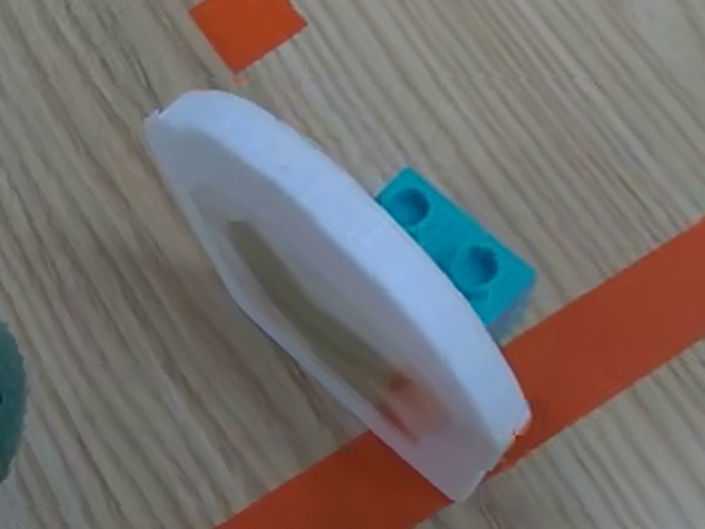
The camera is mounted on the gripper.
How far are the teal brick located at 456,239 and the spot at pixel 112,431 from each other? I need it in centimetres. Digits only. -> 7.5
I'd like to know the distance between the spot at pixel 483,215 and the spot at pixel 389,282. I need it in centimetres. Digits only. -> 8.5
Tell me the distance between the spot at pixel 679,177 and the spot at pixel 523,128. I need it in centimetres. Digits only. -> 3.3
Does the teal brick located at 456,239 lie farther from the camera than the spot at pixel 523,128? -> No.
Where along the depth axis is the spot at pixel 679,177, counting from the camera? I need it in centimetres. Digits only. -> 17.2
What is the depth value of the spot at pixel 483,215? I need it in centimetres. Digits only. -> 17.5
